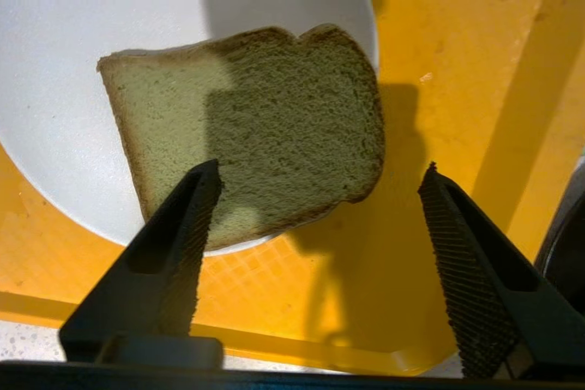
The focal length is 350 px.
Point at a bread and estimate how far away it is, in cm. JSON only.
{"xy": [257, 99], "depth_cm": 16.2}
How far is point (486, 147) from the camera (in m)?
0.218
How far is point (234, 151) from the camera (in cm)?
16.7
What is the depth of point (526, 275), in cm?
8.4
